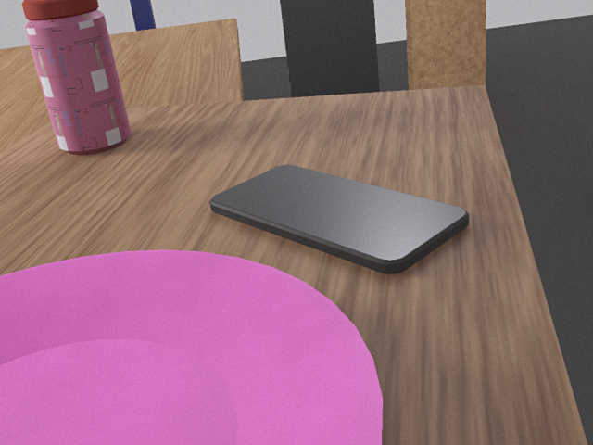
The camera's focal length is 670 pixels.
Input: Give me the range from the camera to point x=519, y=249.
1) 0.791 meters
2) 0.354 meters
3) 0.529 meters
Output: 2
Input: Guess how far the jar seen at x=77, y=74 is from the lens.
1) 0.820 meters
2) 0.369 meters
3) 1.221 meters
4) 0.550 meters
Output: 4
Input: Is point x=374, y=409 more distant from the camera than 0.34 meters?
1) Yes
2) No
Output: 2
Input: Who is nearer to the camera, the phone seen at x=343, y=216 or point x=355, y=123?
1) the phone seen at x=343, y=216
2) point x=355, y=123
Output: 1
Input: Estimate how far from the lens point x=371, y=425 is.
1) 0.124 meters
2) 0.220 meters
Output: 2
